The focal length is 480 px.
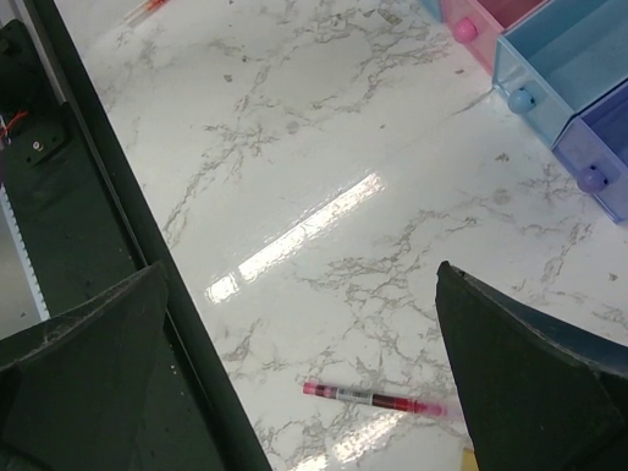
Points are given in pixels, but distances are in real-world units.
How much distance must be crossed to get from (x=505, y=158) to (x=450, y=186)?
0.158 ft

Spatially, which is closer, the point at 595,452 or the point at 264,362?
the point at 595,452

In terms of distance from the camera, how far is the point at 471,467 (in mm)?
362

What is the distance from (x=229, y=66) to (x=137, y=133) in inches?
4.82

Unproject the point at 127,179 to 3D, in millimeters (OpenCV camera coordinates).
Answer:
(-198, -60, 502)

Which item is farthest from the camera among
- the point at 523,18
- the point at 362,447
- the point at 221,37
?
the point at 221,37

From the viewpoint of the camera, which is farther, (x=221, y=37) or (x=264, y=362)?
(x=221, y=37)

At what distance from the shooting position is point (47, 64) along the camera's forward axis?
550 millimetres

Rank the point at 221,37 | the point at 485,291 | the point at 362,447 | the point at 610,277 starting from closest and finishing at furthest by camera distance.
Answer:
the point at 485,291 → the point at 610,277 → the point at 362,447 → the point at 221,37

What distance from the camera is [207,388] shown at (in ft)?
1.458

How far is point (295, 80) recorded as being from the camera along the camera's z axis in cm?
45.2

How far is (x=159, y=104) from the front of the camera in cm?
49.7

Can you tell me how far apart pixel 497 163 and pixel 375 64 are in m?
0.141

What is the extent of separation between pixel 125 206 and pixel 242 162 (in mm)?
142

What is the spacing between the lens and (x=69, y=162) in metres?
0.519

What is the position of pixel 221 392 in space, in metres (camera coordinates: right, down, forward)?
(-0.084, 0.142, 0.439)

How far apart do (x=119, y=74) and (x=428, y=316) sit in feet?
1.366

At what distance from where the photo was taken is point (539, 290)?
1.199 feet

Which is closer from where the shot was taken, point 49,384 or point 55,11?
point 49,384

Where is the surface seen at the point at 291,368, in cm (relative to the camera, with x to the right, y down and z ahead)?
(-2.0, 11.4, 41.6)

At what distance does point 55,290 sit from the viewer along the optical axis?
500mm

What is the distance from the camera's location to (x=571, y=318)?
0.357 m

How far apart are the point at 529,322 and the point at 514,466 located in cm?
2.9
